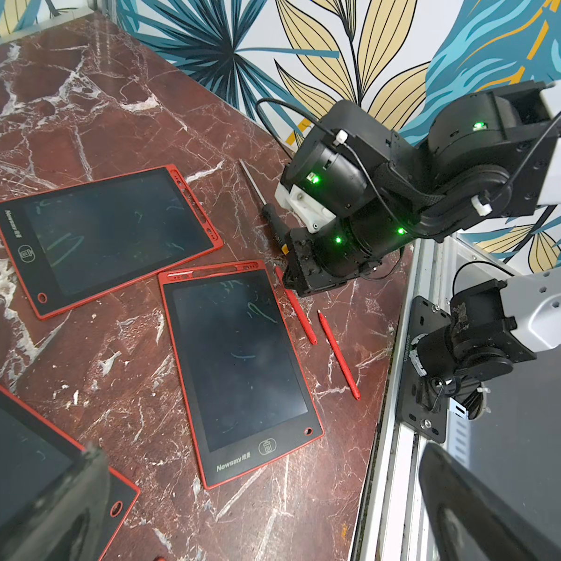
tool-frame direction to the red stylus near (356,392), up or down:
down
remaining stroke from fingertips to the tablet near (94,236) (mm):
291
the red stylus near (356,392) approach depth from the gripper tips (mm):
235
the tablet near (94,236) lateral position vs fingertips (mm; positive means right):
-199
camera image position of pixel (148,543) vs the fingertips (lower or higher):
lower
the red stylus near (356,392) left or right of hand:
right
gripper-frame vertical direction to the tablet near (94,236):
down
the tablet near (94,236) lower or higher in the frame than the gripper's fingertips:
higher
